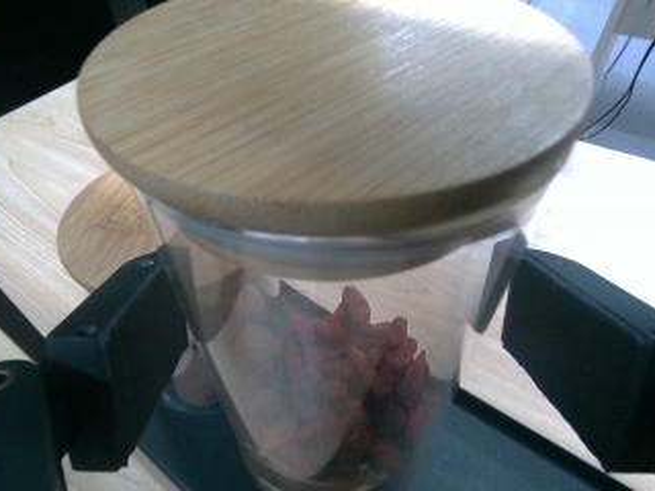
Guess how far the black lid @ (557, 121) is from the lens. not found
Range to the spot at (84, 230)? around 13.3 centimeters
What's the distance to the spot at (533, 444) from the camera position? around 17.3 centimeters
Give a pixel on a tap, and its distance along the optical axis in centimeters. not in view
